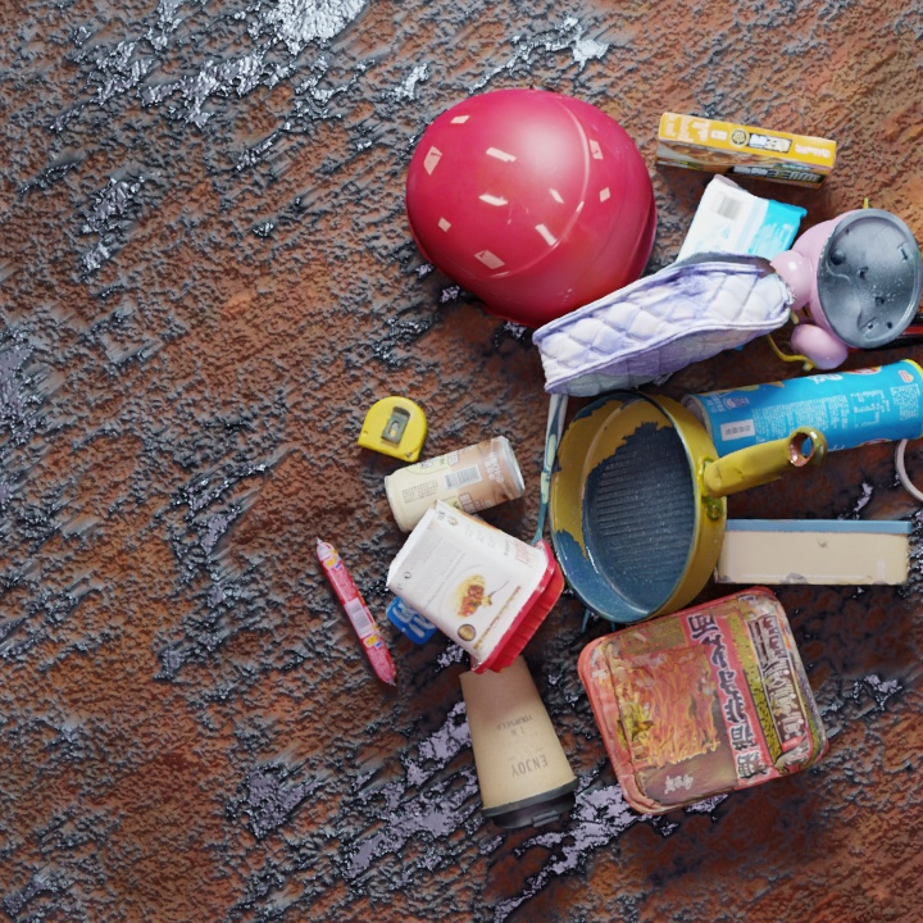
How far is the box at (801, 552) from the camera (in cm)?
103.3
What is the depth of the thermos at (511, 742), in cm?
104.5
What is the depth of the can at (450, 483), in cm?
106.2
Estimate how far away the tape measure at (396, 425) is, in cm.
108.0
